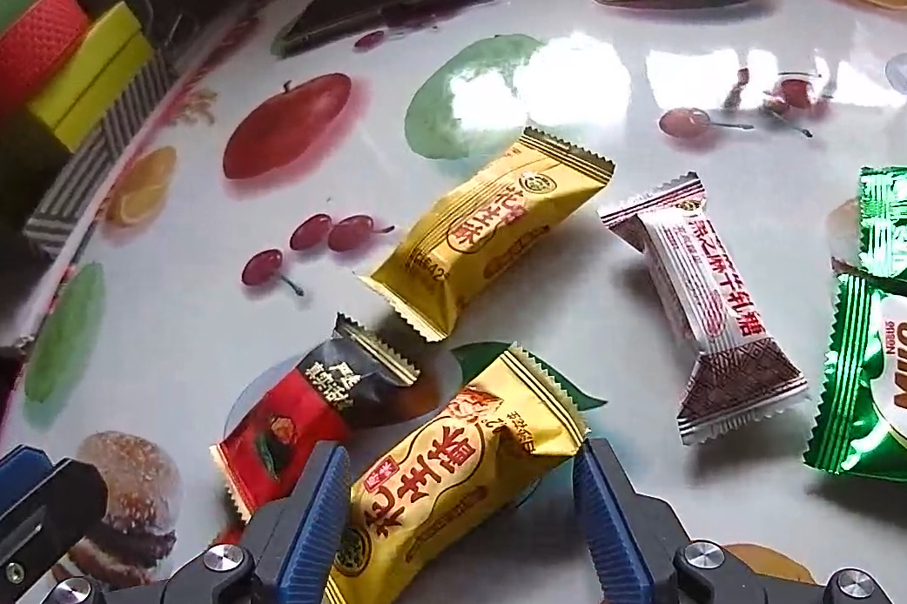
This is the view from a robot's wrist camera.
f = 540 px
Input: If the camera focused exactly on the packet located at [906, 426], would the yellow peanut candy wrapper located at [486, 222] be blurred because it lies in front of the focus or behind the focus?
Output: Behind the focus
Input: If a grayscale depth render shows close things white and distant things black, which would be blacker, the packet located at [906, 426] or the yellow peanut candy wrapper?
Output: The yellow peanut candy wrapper
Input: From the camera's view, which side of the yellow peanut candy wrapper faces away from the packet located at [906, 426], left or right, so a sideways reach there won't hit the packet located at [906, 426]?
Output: Left
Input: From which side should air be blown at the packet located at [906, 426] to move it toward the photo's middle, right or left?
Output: Right
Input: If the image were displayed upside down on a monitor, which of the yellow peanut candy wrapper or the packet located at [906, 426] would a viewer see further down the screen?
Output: The yellow peanut candy wrapper
